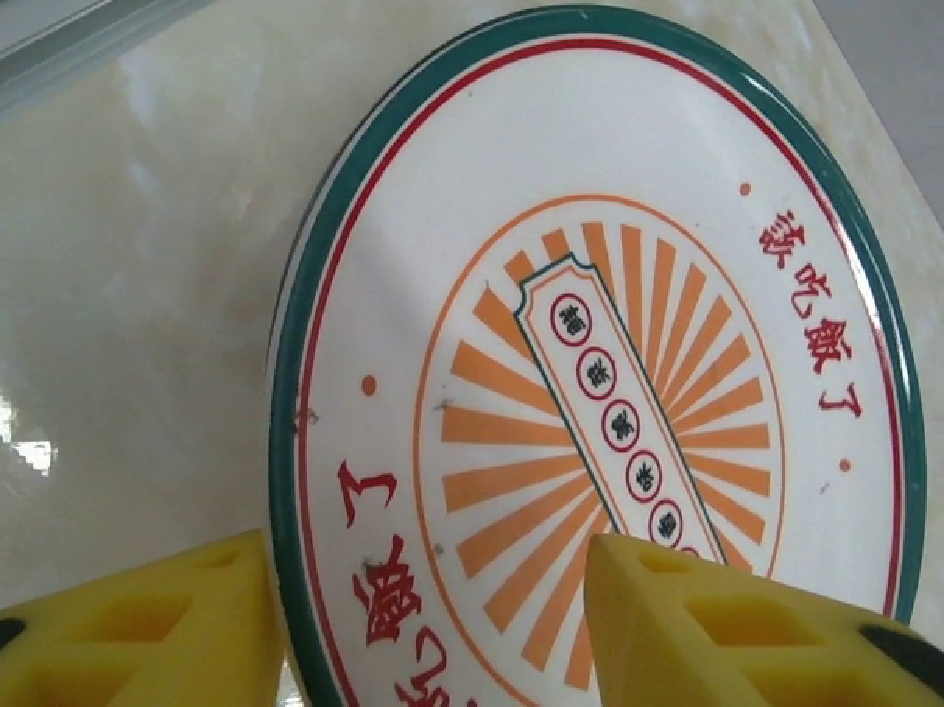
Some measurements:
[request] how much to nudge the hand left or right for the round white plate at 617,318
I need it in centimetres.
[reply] right: 4 centimetres
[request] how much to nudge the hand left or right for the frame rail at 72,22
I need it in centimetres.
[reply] left: 8 centimetres
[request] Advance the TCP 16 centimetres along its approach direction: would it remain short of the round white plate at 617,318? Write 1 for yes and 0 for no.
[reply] 0
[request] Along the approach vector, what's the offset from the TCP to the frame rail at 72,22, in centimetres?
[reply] 7 centimetres
